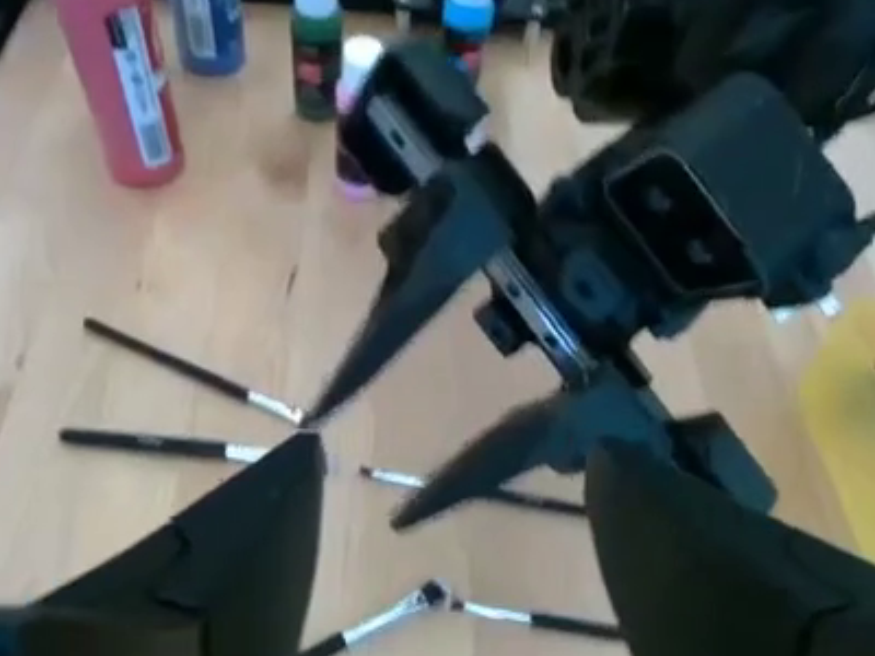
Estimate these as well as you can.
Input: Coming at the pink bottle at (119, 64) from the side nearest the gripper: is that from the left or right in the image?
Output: right
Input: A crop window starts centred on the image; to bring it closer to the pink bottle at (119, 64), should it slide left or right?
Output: left
